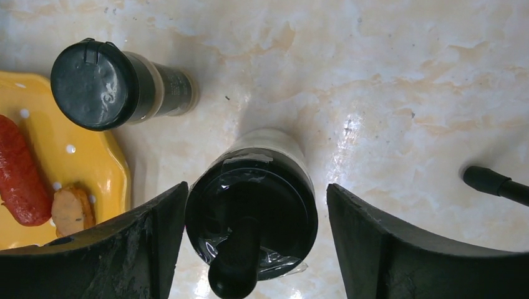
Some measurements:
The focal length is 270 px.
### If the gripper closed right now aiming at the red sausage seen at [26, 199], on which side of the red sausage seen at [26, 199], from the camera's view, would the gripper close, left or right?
Right.

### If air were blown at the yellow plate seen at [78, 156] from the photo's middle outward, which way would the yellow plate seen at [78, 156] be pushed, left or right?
Left.

